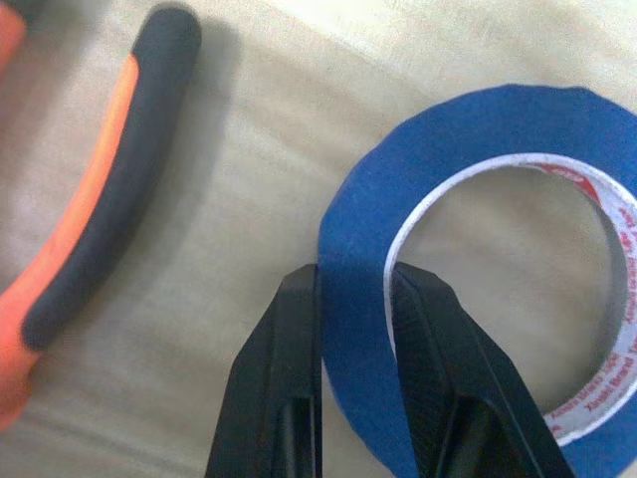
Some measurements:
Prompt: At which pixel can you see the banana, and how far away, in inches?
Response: Not visible

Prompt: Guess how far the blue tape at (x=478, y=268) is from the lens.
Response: 4.5 in

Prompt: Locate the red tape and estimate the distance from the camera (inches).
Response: No red tape in view

